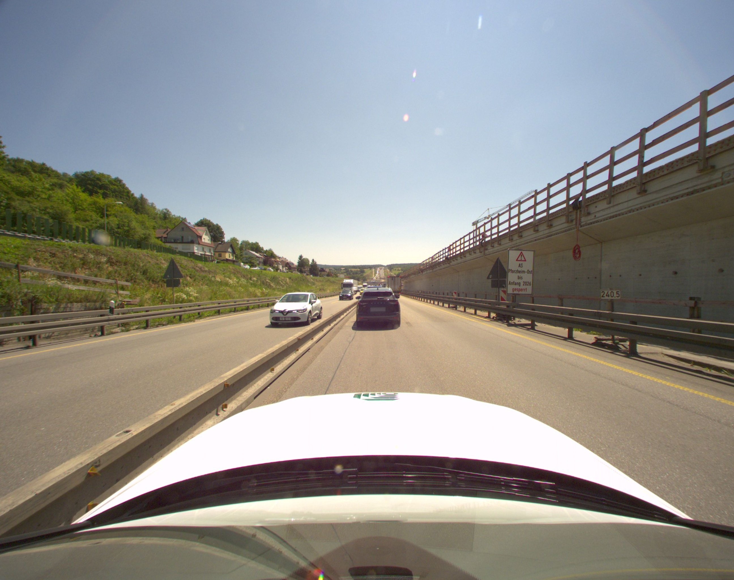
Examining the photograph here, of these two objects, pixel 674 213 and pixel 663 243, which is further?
pixel 663 243

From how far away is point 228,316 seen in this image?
16544mm

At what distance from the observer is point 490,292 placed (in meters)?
19.0

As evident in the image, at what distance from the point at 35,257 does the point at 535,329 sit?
79.4 ft

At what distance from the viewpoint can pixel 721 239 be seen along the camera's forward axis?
745 centimetres

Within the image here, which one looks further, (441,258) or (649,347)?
(441,258)

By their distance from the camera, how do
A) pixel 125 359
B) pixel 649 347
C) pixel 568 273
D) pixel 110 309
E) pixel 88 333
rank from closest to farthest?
pixel 125 359, pixel 649 347, pixel 110 309, pixel 88 333, pixel 568 273

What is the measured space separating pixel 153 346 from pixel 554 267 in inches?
687

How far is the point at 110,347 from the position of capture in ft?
25.2

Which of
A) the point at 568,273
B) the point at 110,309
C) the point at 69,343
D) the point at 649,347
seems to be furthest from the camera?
the point at 568,273

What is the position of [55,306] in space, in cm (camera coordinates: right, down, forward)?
(-1164, 63, 1008)

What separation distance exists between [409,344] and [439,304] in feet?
63.7

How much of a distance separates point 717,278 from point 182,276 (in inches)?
797

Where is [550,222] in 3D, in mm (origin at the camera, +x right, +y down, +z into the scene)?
(8570, -3132, 13215)

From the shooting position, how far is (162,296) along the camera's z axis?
16.9m

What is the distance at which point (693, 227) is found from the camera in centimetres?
812

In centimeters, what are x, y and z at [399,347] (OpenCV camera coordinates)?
(71, 153, 723)

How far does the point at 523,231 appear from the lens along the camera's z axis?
15644 mm

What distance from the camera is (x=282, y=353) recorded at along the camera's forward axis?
209 inches

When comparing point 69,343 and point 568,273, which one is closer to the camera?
point 69,343

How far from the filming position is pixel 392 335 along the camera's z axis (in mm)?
9081

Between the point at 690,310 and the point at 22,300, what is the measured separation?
19.5m

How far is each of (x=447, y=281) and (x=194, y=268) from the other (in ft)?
100
